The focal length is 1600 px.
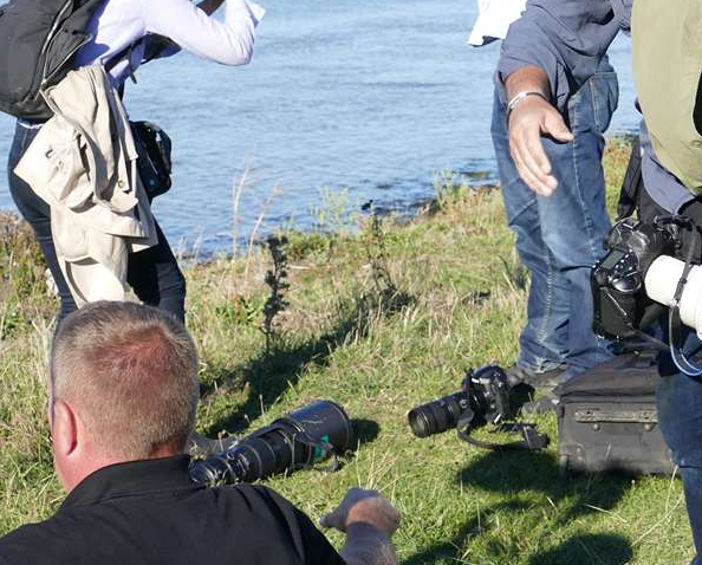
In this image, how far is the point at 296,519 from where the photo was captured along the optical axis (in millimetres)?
2526

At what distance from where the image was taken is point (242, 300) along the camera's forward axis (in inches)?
294

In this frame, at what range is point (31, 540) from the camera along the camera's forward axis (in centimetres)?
226

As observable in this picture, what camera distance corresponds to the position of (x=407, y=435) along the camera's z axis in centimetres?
556

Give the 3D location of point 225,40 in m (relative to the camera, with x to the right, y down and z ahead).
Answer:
(-0.40, -0.77, 5.10)

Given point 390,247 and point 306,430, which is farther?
point 390,247

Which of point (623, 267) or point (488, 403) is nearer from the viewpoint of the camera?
point (623, 267)

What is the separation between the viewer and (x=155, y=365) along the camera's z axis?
2.40m

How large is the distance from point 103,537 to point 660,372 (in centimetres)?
171

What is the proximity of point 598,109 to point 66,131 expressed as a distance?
189cm

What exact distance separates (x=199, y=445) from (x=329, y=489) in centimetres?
52

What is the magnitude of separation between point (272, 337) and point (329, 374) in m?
0.68

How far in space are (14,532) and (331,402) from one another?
10.5 feet

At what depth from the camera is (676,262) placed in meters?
3.18

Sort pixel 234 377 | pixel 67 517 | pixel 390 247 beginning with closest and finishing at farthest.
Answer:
pixel 67 517
pixel 234 377
pixel 390 247

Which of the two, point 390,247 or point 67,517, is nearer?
point 67,517

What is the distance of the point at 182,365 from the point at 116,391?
114mm

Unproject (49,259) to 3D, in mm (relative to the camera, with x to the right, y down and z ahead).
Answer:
(-946, -73, 5033)

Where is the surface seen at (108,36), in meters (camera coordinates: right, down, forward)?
(-0.73, -0.75, 4.82)

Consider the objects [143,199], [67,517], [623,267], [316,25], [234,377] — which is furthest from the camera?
[316,25]

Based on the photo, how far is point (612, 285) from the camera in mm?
3239

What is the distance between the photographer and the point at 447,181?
51.1 feet

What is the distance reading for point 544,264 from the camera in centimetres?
583
